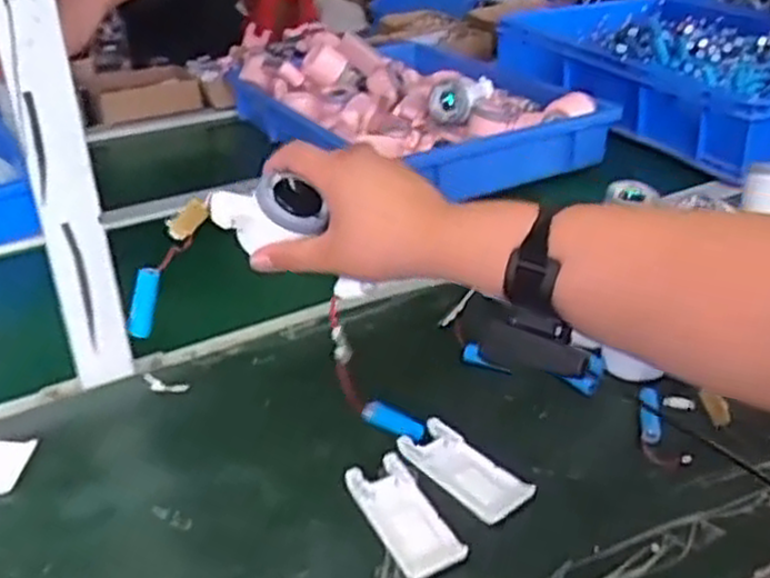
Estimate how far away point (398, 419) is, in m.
0.60
